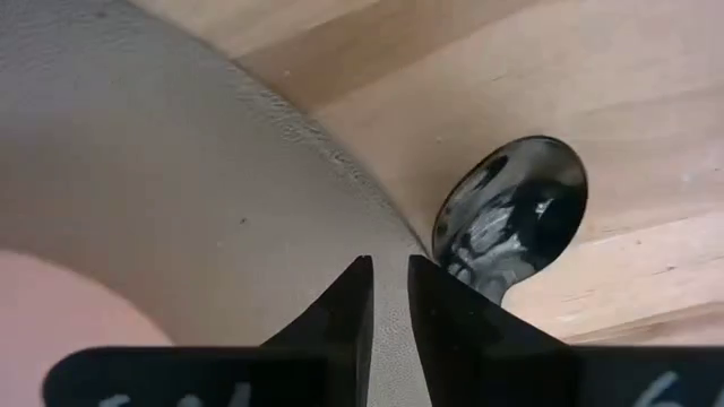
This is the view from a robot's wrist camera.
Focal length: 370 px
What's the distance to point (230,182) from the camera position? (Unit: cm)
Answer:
12.6
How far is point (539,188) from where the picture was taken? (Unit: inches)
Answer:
4.5
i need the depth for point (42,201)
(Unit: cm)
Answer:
13.3
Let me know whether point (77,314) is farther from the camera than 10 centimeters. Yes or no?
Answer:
Yes.
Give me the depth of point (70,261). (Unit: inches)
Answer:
5.7
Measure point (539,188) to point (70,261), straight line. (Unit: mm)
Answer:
175
